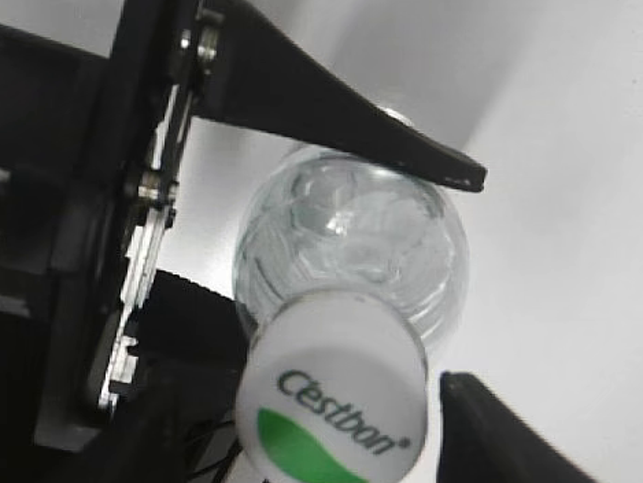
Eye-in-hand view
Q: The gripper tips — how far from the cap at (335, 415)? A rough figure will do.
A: Roughly 2 cm.
